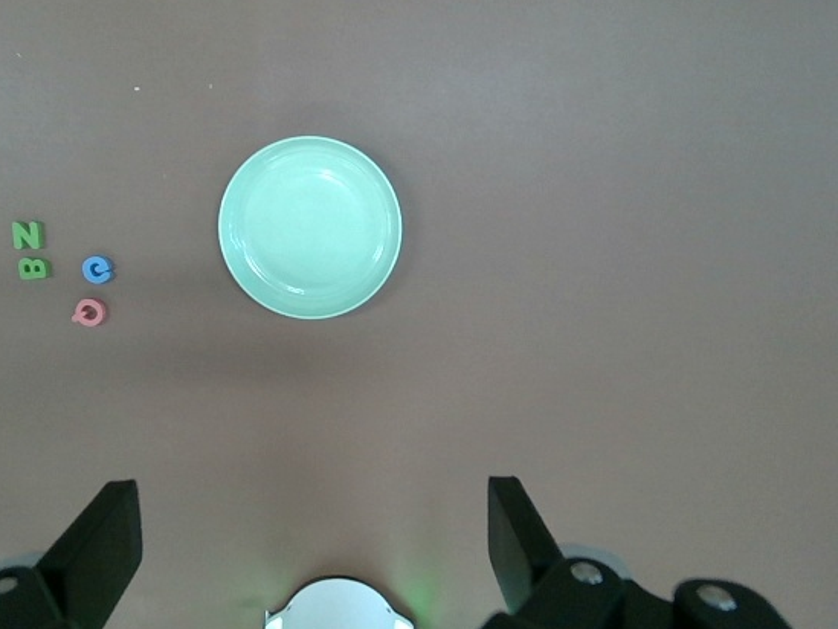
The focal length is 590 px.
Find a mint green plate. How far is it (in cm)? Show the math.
Position in the image: (310, 211)
Edges: (309, 136), (309, 318)
Span in the image = 318 − 136 = 182 px
Real span ≈ 19.8 cm
Depth = focal length × real span ÷ span in the image = 590 × 19.8 ÷ 182 = 64.2 cm
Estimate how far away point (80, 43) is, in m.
0.637
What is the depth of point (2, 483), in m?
0.735
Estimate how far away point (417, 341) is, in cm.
68.2
